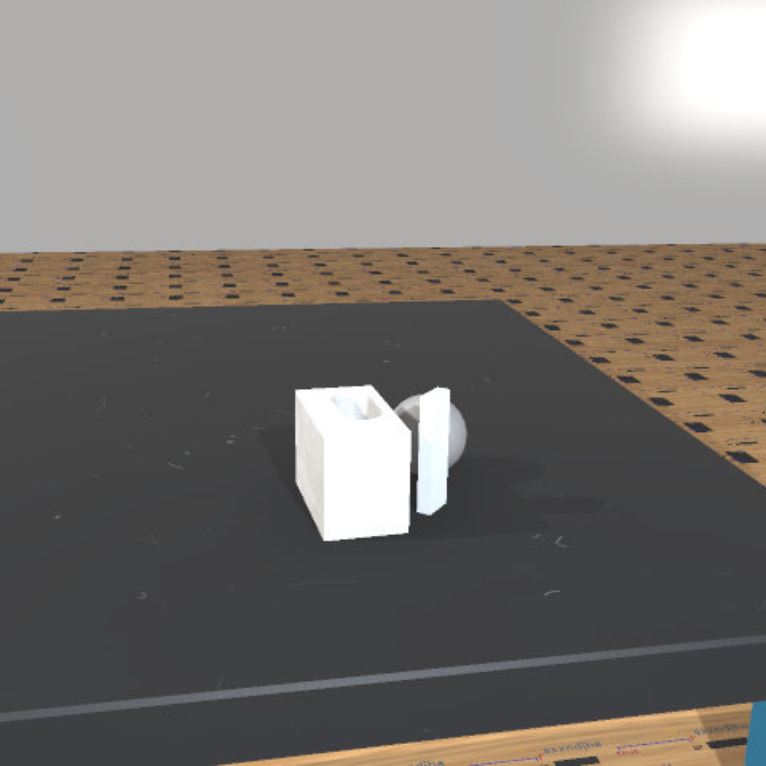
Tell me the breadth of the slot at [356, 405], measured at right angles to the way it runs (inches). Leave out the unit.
0.8
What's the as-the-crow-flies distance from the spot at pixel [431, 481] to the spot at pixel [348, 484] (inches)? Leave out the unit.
1.9
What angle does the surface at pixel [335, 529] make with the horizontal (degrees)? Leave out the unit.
90
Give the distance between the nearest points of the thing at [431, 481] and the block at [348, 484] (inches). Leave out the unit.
0.4
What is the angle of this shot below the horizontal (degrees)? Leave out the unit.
17
